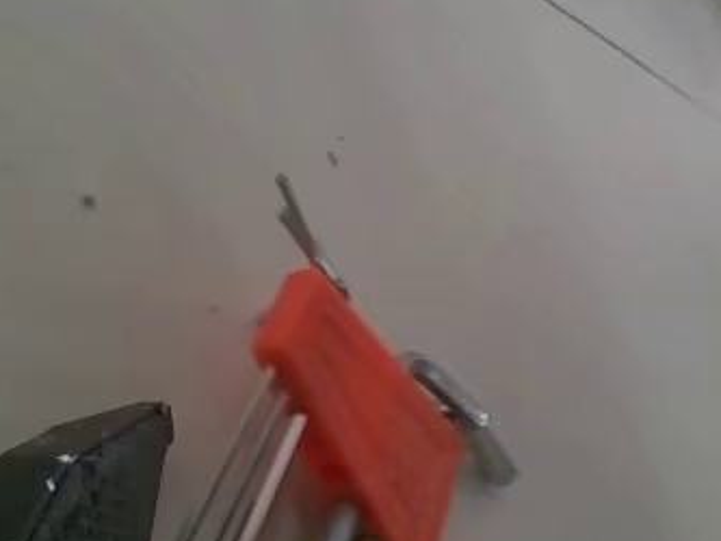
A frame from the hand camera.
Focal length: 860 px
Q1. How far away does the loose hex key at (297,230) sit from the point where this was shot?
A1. Around 13.6cm.

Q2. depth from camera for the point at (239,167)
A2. Around 13.1cm.

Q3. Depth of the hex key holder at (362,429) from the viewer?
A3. Around 11.5cm.

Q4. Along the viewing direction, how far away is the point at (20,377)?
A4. Around 8.9cm.

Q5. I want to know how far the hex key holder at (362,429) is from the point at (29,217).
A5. Around 4.9cm.

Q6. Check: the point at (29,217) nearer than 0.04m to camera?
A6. Nope.

